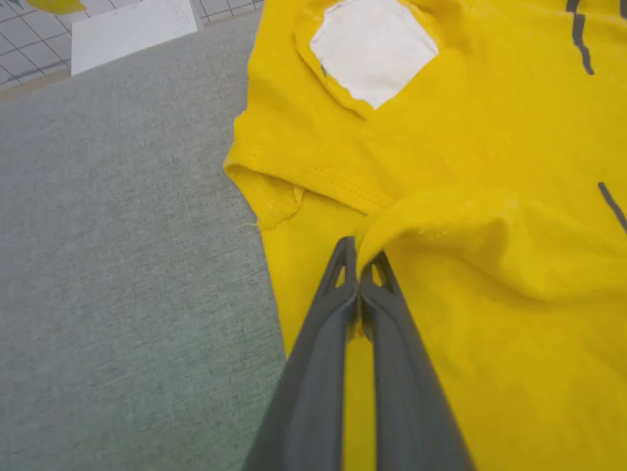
the point at (550,373) depth value: 105mm
camera range to the point at (230,390): 123mm
depth at the point at (132,434): 123mm
